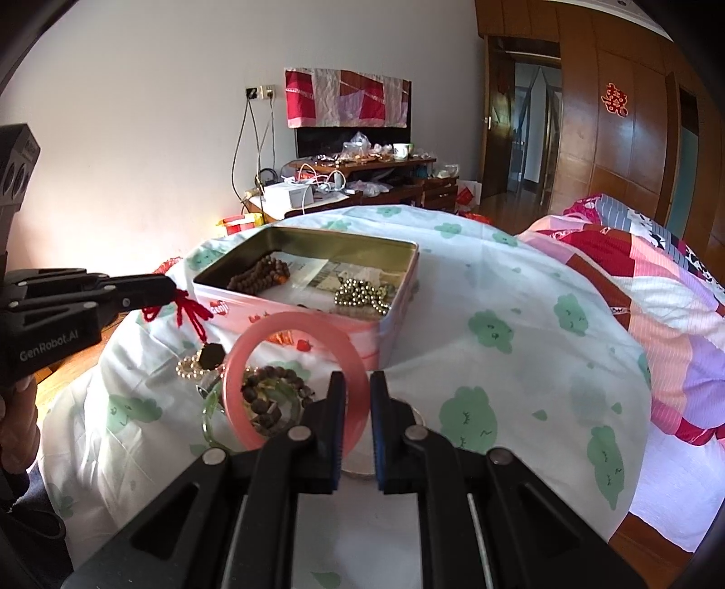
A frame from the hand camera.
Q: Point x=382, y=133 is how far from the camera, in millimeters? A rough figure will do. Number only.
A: 1575
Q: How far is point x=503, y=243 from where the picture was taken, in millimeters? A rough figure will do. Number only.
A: 387
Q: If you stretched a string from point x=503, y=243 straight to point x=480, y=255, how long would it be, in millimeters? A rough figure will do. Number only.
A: 69
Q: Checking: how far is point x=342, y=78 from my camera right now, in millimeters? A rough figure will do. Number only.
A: 1185
